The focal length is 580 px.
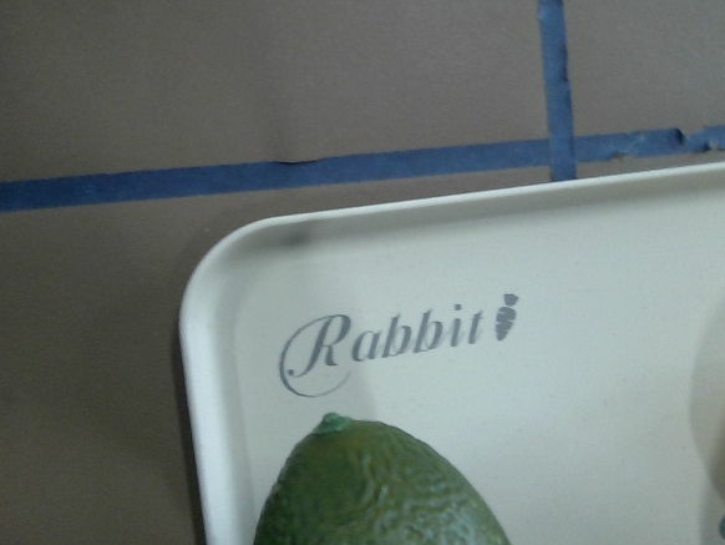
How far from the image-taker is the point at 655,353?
0.22m

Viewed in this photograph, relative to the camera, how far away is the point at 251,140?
0.653ft

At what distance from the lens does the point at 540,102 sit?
0.21 m

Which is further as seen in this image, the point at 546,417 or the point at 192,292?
the point at 546,417

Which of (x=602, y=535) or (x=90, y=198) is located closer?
(x=90, y=198)

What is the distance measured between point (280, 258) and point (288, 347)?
0.03 m

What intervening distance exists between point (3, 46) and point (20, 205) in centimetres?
5.2

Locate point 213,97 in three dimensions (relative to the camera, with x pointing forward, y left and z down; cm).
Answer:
(19.7, 5.1, -5.9)

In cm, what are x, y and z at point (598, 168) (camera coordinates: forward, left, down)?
(21.8, -8.8, -3.8)

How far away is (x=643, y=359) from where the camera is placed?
219mm

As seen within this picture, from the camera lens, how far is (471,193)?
202mm

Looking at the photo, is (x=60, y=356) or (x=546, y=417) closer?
(x=60, y=356)

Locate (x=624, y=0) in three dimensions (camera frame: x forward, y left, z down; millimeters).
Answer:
(219, -98, -102)

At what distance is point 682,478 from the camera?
0.22m

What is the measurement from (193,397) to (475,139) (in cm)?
13.3

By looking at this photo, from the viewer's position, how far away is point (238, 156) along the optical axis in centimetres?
19.9

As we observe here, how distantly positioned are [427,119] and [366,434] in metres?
0.12

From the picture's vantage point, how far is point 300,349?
201 millimetres

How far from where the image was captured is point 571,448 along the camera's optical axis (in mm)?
215

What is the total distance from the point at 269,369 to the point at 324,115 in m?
0.09

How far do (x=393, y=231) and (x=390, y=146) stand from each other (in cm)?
3.0
